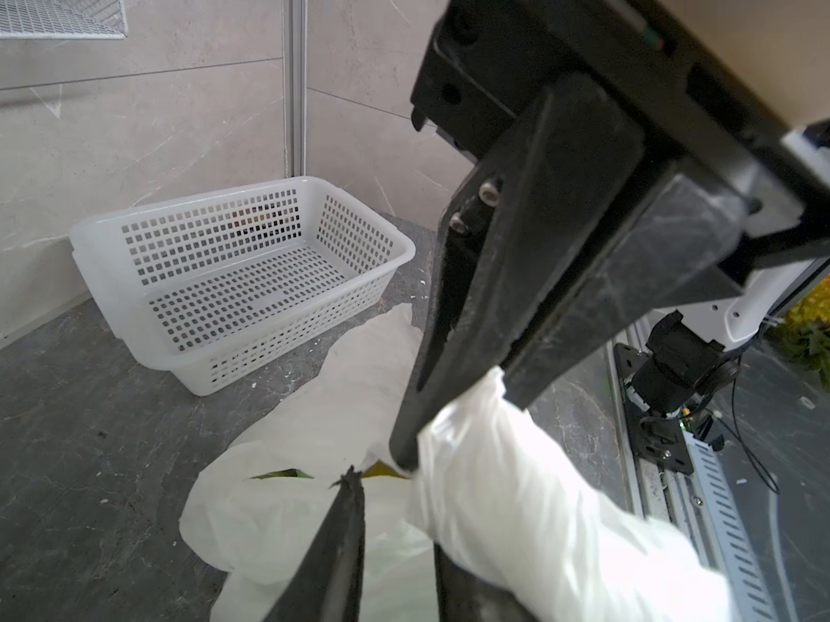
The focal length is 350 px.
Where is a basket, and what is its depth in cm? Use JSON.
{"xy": [223, 275], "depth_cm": 53.0}
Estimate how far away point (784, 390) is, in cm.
58.7
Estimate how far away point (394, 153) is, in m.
0.757
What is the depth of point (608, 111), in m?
0.064
